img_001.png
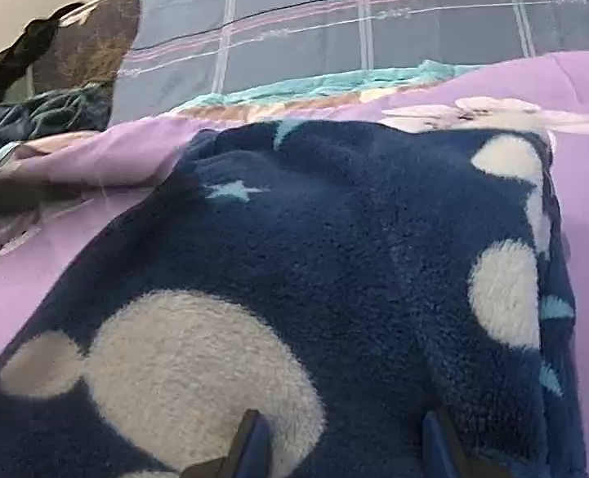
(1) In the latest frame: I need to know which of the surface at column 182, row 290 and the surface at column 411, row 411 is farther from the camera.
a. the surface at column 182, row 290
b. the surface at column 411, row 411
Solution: a
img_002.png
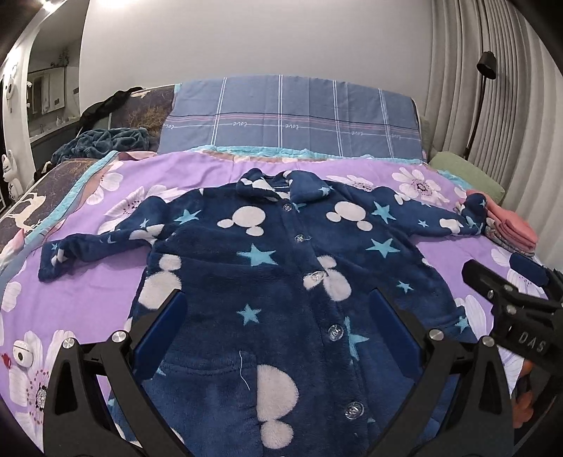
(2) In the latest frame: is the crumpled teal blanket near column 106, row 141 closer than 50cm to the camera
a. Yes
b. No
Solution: b
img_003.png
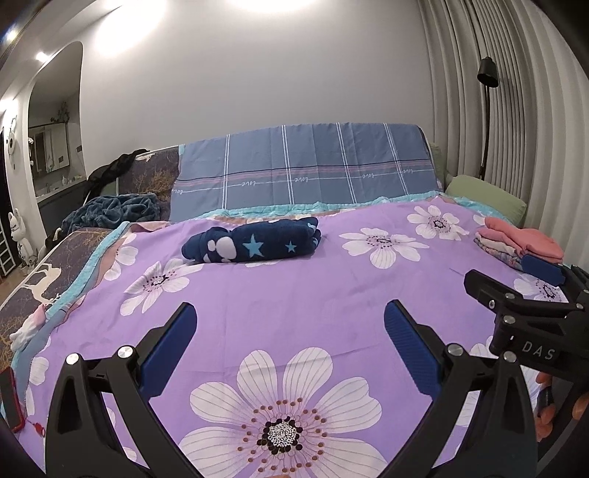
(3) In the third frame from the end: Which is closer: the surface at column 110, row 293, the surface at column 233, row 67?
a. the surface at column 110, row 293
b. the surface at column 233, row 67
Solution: a
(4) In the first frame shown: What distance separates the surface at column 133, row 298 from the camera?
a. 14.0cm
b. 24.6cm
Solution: a
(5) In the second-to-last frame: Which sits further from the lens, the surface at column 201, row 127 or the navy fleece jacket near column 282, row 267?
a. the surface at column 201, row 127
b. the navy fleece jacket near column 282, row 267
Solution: a
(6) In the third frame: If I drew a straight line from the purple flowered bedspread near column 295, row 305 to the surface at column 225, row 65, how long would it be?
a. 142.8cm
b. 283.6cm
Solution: a
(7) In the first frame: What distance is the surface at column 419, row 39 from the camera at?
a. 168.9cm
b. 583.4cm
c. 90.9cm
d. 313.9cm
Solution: c
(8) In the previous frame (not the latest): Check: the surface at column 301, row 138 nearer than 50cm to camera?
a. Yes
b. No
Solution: b
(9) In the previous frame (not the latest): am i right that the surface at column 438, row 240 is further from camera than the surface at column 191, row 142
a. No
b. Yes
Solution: a
